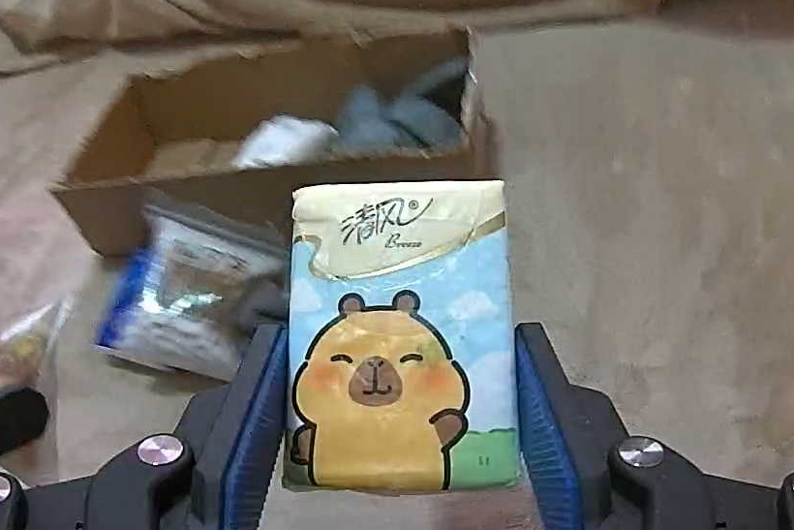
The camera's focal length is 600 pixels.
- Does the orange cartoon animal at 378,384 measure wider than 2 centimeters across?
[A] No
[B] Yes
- B
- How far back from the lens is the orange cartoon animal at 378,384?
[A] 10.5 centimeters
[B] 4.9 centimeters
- A
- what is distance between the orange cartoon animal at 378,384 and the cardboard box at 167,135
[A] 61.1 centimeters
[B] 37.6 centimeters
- B
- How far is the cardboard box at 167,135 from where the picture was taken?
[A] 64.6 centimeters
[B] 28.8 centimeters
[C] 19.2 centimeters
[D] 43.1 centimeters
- D
